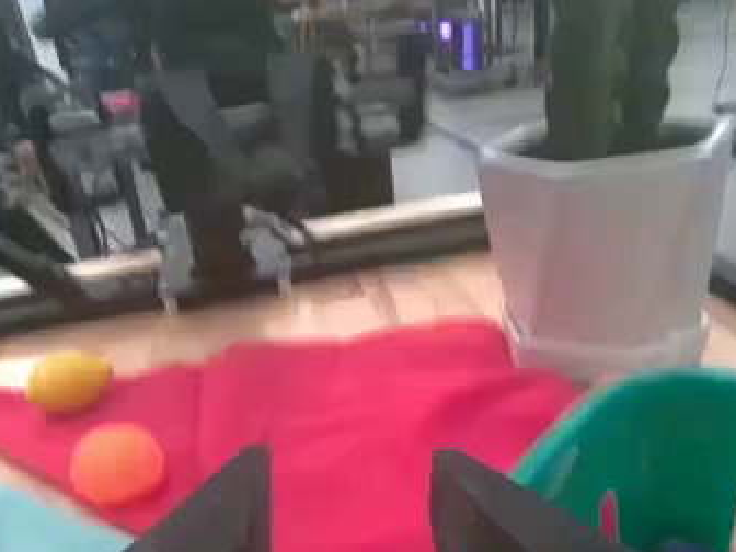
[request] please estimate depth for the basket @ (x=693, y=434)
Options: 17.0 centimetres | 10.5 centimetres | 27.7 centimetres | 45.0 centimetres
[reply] 27.7 centimetres
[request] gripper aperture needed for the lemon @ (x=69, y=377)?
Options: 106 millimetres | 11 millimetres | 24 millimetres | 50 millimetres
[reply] 50 millimetres
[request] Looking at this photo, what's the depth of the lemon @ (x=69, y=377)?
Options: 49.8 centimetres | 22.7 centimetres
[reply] 49.8 centimetres
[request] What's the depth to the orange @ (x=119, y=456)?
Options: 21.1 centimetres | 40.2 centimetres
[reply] 40.2 centimetres
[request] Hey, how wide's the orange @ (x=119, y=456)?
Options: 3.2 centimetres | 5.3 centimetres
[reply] 5.3 centimetres
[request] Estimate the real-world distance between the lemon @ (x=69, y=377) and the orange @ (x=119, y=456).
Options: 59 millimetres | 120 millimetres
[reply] 120 millimetres
